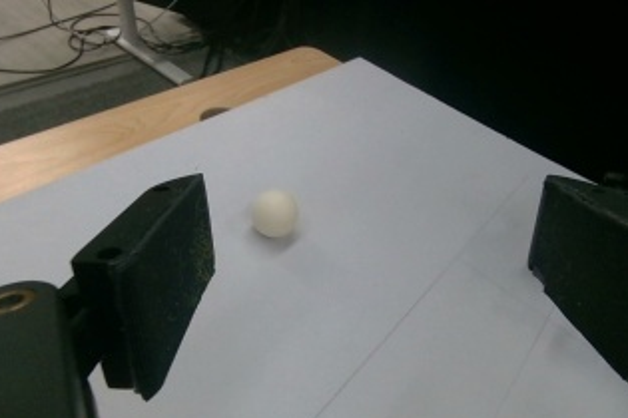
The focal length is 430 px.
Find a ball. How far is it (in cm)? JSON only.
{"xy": [276, 213], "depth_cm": 34.8}
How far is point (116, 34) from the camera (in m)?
1.95
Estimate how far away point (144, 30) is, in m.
2.04
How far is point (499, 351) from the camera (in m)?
0.34
